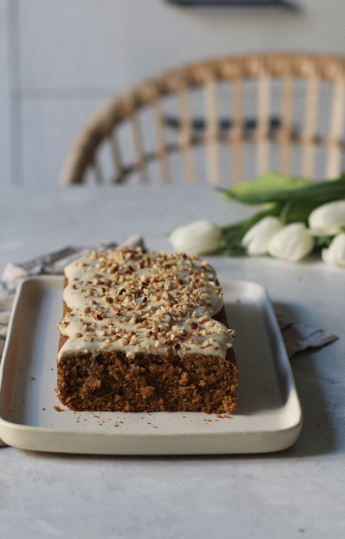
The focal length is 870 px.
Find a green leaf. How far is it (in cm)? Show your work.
Pixel: (265, 188)
Endpoints: (224, 194), (313, 181)
Apparent size = √((313 - 224)² + (194 - 181)²) = 90 px
Physical size ≈ 8.6 cm
Distance from the camera = focal length × physical size / apparent size = 870 × 8.6 / 90 = 83.1 cm
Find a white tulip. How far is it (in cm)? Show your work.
Pixel: (196, 238)
Endpoints: (169, 240), (221, 236)
Apparent size = √((221 - 169)² + (240 - 236)²) = 52 px
Physical size ≈ 4.6 cm
Distance from the camera = focal length × physical size / apparent size = 870 × 4.6 / 52 = 77.0 cm
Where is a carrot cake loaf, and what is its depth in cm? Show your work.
Pixel: (145, 335)
Endpoints: (64, 301), (235, 372)
Apparent size = √((235 - 64)² + (372 - 301)²) = 185 px
Physical size ≈ 11.6 cm
Distance from the camera = focal length × physical size / apparent size = 870 × 11.6 / 185 = 54.6 cm
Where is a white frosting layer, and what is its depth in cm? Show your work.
Pixel: (143, 305)
Endpoints: (64, 299), (217, 310)
Apparent size = √((217 - 64)² + (310 - 299)²) = 153 px
Physical size ≈ 10.3 cm
Distance from the camera = focal length × physical size / apparent size = 870 × 10.3 / 153 = 58.6 cm
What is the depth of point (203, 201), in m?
0.930
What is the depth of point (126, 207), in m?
0.913
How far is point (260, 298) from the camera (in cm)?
68.1
